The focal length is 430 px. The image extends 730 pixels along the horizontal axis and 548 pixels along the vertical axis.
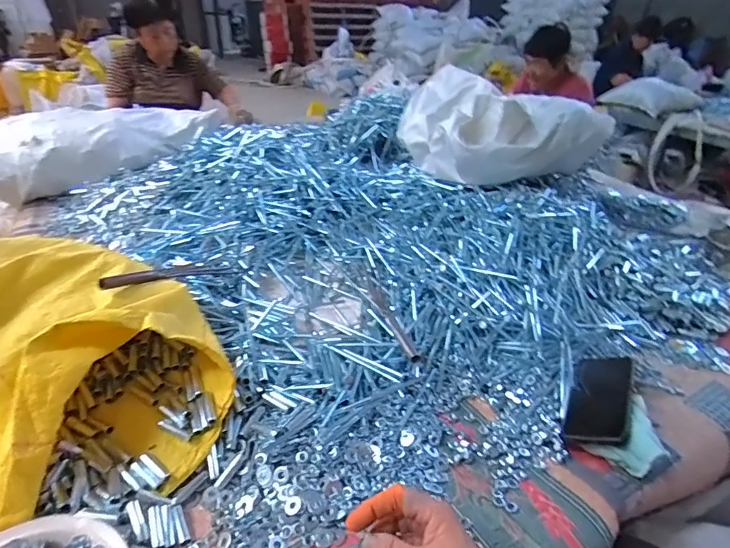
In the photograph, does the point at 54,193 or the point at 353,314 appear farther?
the point at 54,193

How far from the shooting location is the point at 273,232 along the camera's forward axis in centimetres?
95.7

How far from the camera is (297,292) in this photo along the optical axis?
0.836 metres

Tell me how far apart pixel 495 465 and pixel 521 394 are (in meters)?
0.127

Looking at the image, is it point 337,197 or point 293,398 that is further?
point 337,197

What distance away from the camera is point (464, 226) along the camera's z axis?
1.002m

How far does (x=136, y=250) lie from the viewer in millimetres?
829

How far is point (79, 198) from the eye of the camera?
1120 mm

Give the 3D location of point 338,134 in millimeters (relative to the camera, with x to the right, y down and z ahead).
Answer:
(-89, -469, 1441)

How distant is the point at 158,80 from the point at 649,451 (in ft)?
6.580

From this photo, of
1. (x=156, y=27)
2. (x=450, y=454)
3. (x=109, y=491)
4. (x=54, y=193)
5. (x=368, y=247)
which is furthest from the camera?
(x=156, y=27)

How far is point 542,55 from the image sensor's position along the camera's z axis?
1.581m

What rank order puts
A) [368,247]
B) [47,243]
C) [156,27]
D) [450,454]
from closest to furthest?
[450,454] → [47,243] → [368,247] → [156,27]

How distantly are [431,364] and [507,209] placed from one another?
0.422 m

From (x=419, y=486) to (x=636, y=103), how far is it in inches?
95.32

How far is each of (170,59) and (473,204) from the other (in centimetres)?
146.6

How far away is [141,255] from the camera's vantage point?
809mm

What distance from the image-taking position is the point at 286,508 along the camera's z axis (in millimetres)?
475

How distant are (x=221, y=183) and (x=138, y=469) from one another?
744 millimetres

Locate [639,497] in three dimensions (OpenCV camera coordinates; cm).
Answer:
(32.5, 26.4, 50.7)

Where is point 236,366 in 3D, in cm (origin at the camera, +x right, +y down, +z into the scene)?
(-17.9, 12.9, 59.9)

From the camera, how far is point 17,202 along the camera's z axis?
109.0 cm

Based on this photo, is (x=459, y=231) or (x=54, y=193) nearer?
(x=459, y=231)
